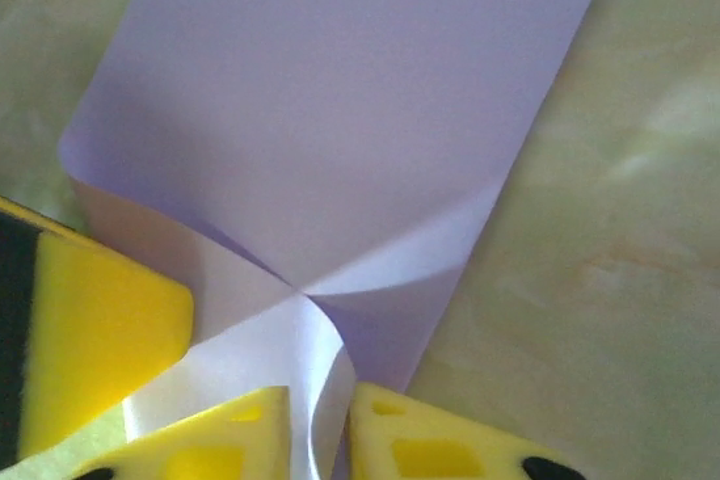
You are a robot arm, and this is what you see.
**Within 3.8 centimeters, is the end effector aimed at the creased pale lavender paper sheet at (324, 76)?**
No

**Depth to the creased pale lavender paper sheet at (324, 76), please. [cm]**
10.9

